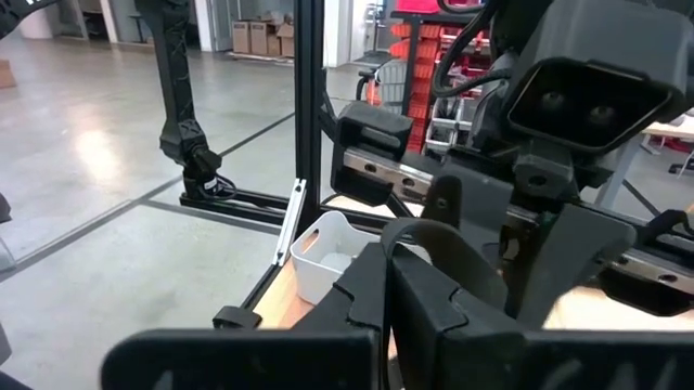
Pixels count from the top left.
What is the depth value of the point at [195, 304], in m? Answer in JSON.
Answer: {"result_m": 1.552}
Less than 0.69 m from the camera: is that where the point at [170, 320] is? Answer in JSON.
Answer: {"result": false}
